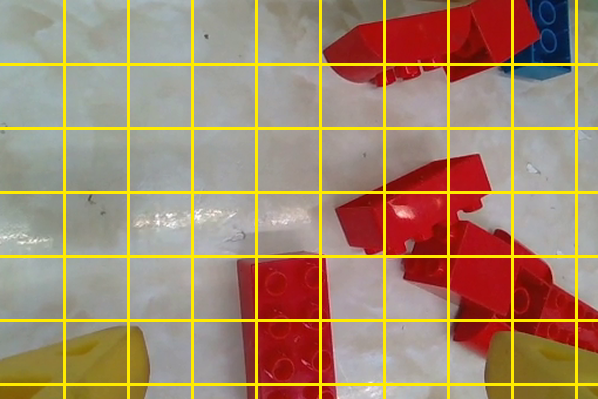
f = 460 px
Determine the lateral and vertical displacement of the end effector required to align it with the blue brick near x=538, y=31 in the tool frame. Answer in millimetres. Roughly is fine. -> Right: 121mm; up: 38mm.
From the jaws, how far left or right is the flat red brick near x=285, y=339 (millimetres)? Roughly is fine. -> Left: 12mm.
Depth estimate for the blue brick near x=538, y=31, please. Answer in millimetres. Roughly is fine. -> 250mm.
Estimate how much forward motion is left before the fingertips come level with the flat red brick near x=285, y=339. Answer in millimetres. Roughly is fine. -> 63mm.
